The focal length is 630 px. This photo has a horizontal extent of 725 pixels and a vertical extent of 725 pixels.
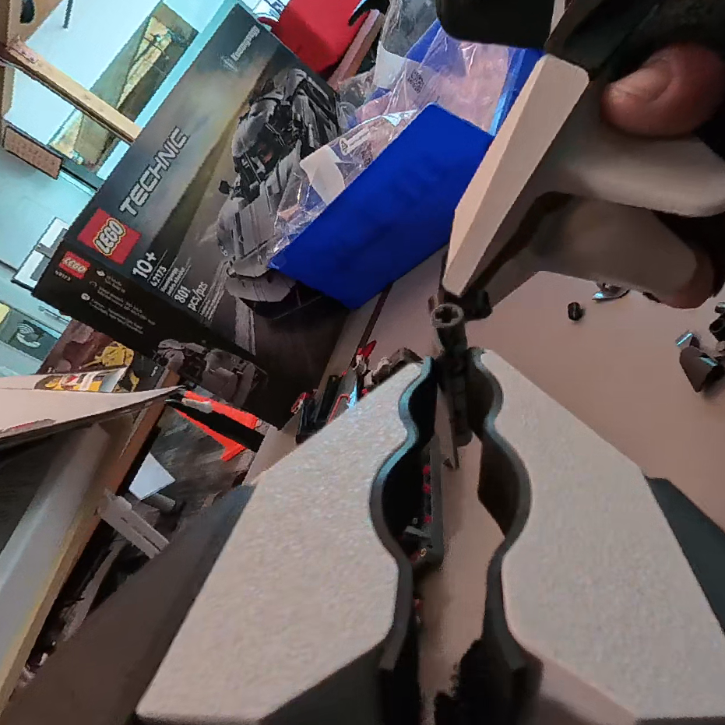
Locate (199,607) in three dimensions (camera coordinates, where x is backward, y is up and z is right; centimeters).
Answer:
(-7.6, -3.0, -1.8)

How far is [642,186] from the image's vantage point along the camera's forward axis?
15.1cm

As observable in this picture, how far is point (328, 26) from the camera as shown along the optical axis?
104.19 inches

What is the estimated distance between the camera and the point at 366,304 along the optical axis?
0.697 meters

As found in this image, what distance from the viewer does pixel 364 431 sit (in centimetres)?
10.6

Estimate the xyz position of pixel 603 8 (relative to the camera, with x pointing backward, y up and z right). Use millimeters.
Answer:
(-160, 89, 63)

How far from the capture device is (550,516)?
0.083m

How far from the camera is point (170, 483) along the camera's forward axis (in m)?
4.075

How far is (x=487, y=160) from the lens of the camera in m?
0.161

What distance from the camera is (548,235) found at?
177mm

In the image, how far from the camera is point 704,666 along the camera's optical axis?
0.197ft
